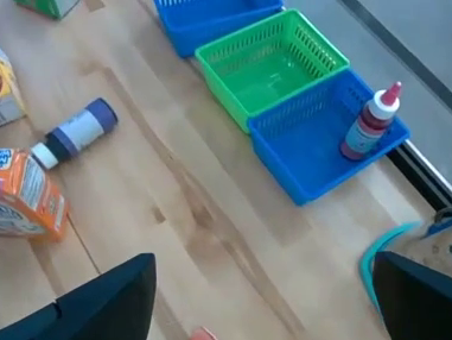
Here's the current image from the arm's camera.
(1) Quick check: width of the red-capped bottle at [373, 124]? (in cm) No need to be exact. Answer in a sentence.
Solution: The true width of the red-capped bottle at [373, 124] is 3cm.
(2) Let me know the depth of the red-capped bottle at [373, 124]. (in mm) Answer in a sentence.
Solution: The camera is separated from the red-capped bottle at [373, 124] by 402mm.
